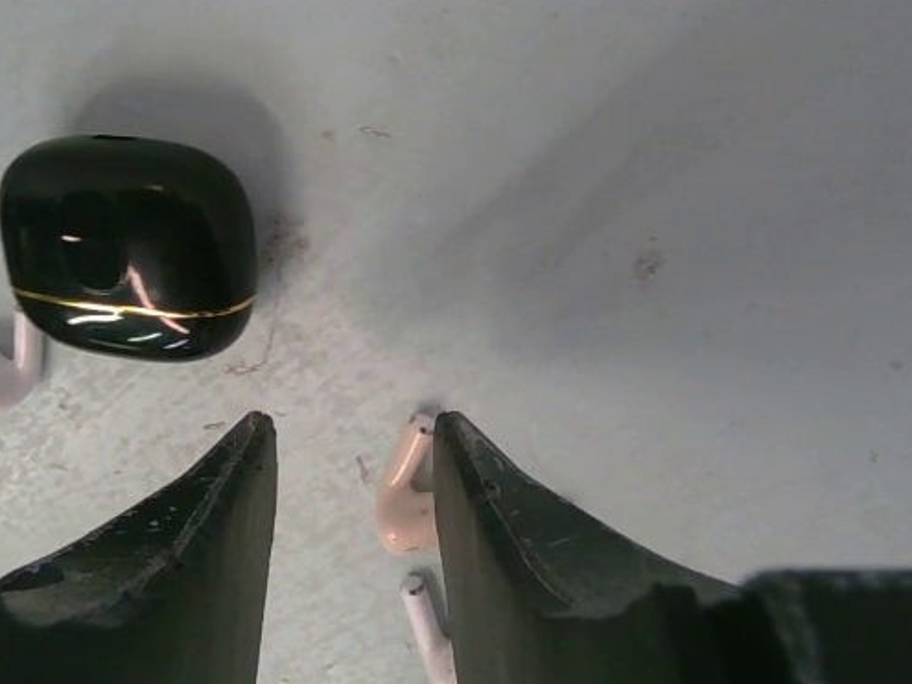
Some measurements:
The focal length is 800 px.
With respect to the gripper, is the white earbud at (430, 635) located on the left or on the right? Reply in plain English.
Measured against the claw, the white earbud at (430, 635) lies right.

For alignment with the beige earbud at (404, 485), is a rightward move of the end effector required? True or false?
True

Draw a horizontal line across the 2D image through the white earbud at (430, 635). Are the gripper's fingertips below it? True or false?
False.

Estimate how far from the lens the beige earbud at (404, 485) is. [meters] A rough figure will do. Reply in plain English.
Along the camera's viewing axis, the beige earbud at (404, 485) is 0.18 m out.

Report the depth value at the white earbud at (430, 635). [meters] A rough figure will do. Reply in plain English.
Relative to the camera, the white earbud at (430, 635) sits at a depth of 0.19 m.

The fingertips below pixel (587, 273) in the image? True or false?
True.

